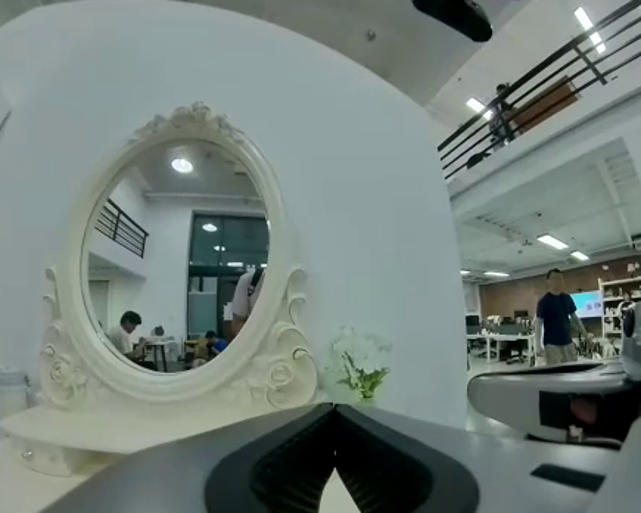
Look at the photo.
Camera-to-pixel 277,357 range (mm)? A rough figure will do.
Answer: Approx. 424 mm
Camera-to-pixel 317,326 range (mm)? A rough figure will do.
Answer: Approx. 499 mm
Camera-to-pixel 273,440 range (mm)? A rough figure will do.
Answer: Approx. 63 mm
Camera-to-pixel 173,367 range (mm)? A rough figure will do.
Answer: Approx. 381 mm
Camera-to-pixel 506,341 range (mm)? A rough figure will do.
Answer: Approx. 4276 mm
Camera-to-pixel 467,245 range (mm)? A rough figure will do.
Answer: Approx. 3907 mm
